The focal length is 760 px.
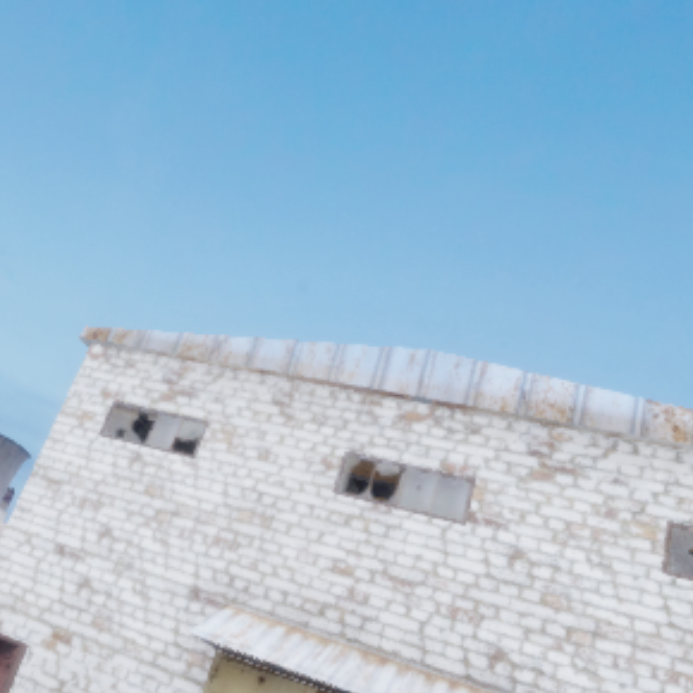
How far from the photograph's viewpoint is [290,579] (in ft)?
54.9

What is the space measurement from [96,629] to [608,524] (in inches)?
436

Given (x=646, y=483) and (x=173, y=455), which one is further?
(x=173, y=455)

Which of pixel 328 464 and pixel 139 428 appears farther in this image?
pixel 139 428

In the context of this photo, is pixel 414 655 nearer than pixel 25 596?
Yes

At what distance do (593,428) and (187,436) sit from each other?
1226 centimetres

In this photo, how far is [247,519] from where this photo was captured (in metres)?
17.5

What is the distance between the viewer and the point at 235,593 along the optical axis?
16707 millimetres

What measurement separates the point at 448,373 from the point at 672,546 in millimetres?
7292

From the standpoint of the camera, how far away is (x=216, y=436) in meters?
18.8

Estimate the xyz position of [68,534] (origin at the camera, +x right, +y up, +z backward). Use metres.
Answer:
(-6.94, -4.70, -17.94)

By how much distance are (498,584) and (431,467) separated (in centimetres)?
276

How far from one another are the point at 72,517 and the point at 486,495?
32.0 ft

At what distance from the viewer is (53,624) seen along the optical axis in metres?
16.8

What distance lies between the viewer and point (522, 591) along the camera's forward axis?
16078 millimetres

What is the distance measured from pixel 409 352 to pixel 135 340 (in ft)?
24.1

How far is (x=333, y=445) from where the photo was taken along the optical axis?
18208 mm

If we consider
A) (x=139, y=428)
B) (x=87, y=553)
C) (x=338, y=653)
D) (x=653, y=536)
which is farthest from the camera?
(x=139, y=428)

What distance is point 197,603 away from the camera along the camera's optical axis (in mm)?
16695

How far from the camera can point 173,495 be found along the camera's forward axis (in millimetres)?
18090

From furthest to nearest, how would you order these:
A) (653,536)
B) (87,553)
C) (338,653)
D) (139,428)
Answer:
(139,428) > (87,553) > (653,536) > (338,653)

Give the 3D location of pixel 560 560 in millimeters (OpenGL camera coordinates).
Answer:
(3983, -4243, -16299)

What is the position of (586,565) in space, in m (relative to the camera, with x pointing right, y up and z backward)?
(4.43, -4.28, -16.20)
